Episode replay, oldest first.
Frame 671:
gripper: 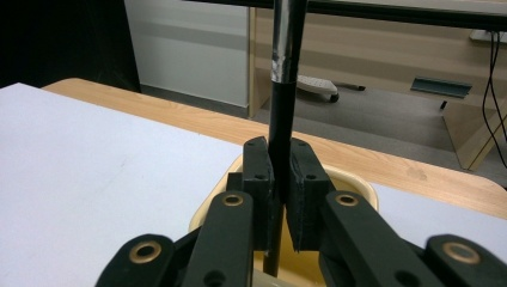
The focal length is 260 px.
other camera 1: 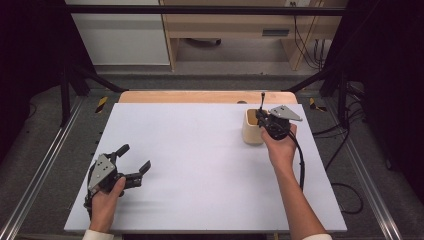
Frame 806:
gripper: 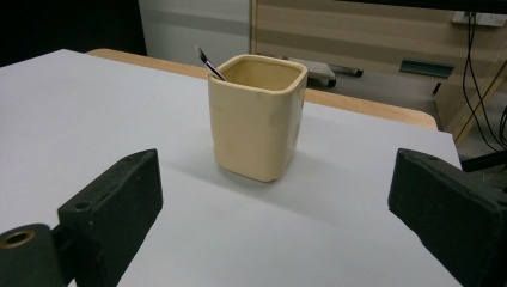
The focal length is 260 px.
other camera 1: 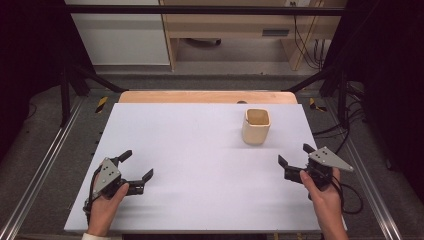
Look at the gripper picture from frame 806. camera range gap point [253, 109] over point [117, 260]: 0.16 m
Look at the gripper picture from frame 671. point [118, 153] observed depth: 0.33 m
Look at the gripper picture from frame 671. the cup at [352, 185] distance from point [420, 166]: 0.27 m
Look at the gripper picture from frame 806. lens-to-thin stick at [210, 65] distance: 0.23 m
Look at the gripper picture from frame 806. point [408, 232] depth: 0.23 m
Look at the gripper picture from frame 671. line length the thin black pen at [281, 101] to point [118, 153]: 0.31 m
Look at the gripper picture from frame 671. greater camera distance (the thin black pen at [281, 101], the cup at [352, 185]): the cup
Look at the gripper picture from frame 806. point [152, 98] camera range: 0.43 m
